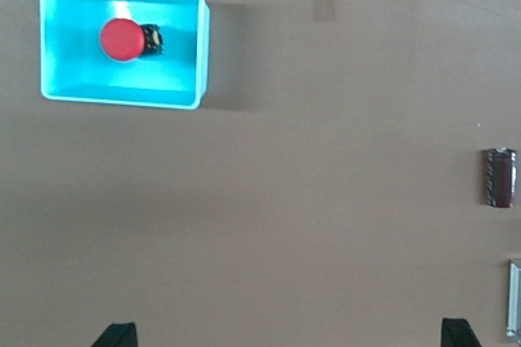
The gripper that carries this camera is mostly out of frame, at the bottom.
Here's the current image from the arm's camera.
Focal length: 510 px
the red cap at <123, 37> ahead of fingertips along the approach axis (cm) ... 30.6
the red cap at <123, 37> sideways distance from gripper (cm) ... left 17.1
